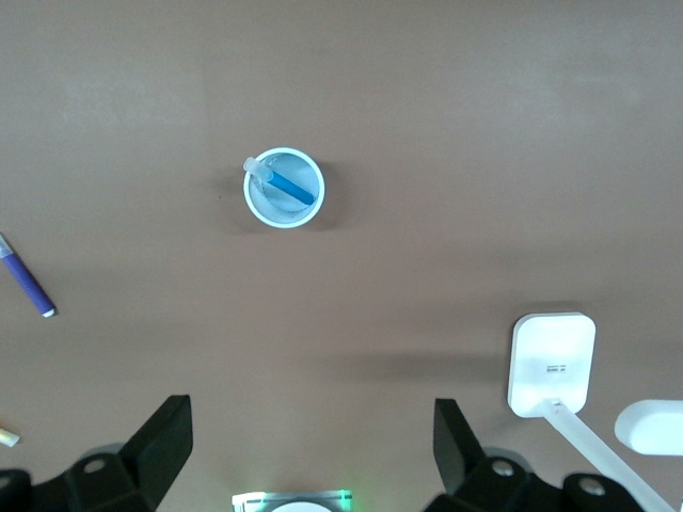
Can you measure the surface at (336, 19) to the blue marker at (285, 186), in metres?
Roughly 0.220 metres in a straight line.
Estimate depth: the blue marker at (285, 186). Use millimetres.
Somewhere near 501 millimetres.
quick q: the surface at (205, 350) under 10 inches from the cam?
No
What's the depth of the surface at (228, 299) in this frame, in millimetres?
Somewhere near 595 millimetres.
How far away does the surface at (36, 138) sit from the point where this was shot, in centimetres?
Roughly 53.3 centimetres.
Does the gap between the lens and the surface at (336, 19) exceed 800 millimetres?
No
